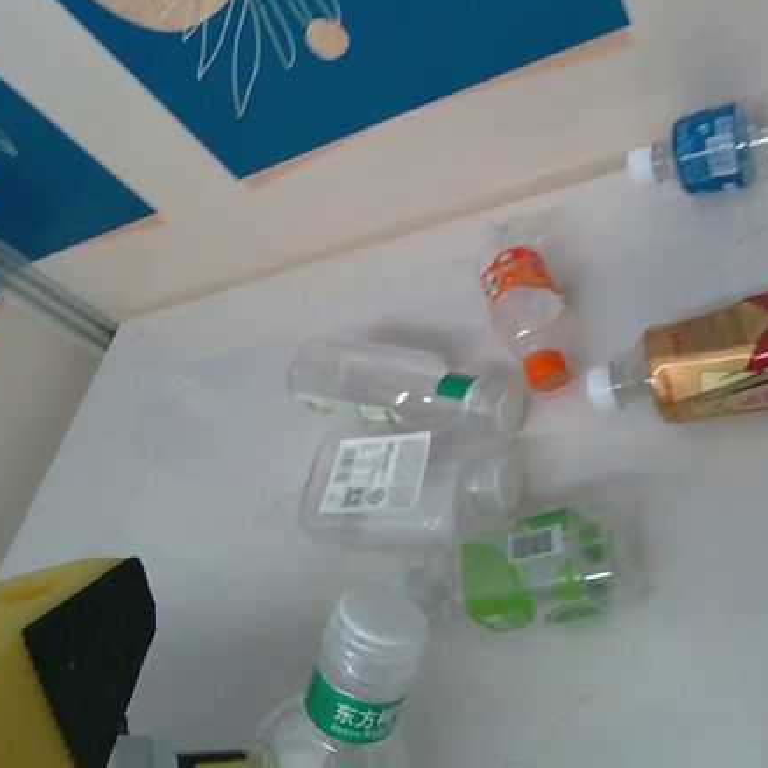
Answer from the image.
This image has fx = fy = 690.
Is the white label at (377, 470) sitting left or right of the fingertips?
Left for the white label at (377, 470).
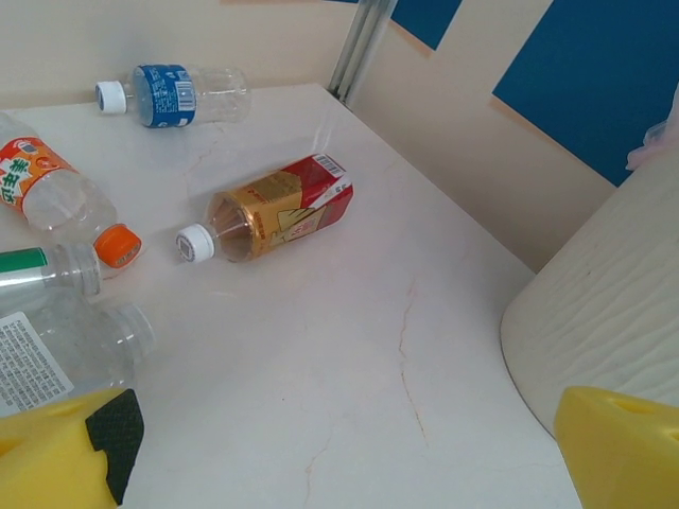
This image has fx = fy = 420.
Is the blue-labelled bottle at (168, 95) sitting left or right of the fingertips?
Left for the blue-labelled bottle at (168, 95).
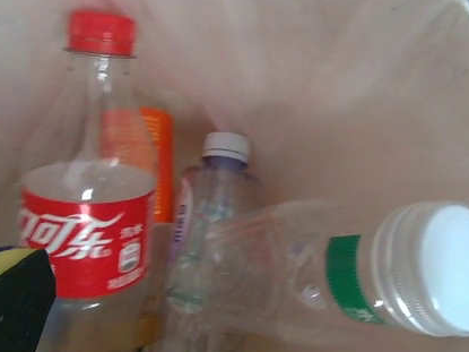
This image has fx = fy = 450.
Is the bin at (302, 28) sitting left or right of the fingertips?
Right for the bin at (302, 28).
